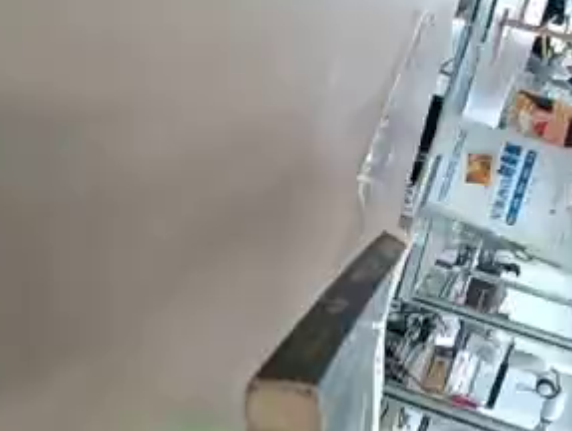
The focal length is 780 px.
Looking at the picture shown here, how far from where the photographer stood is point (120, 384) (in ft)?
2.02

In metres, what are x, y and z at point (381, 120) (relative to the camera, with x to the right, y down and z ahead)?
(0.155, -0.148, 1.264)

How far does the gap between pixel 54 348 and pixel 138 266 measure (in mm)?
103

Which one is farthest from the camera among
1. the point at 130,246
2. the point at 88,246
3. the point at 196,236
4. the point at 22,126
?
the point at 196,236

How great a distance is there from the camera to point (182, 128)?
1.979 ft

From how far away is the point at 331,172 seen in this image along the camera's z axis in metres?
1.06

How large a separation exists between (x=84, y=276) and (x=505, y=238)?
86.7 centimetres

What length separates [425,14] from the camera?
1345 millimetres

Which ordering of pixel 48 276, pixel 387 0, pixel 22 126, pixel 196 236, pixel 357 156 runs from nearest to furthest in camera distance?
pixel 22 126
pixel 48 276
pixel 196 236
pixel 387 0
pixel 357 156

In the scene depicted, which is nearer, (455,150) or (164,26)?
(164,26)

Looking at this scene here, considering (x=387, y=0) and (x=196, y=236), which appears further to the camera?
(x=387, y=0)

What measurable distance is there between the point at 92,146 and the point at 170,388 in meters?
0.31

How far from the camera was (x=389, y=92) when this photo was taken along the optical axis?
125.7 centimetres

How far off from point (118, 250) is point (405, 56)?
84.8cm

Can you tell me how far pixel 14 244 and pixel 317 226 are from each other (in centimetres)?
66.1

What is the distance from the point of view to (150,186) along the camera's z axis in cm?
57.8

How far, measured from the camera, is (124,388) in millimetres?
627

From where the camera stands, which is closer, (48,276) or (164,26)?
(48,276)

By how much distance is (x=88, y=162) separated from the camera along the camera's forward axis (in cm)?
49.3

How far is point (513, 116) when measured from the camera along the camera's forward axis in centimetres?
131.8

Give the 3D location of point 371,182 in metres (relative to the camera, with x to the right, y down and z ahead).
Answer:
(0.145, -0.052, 1.311)

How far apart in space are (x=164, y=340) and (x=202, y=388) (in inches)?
5.82

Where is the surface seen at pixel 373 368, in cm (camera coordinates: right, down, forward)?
(2.1, 3.7, 18.5)
